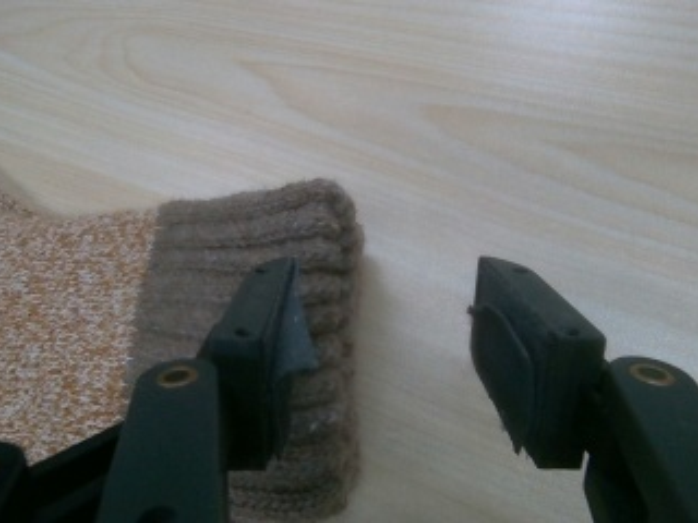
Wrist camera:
The distance of the point at (526, 497) from the ribbed grey-brown cuff seen at (212, 260) is about 10.4 centimeters.
From where the picture was taken, the point at (526, 497) is about 12.7 centimeters away.
The ribbed grey-brown cuff seen at (212, 260) has a depth from the camera of 11.6 centimeters.
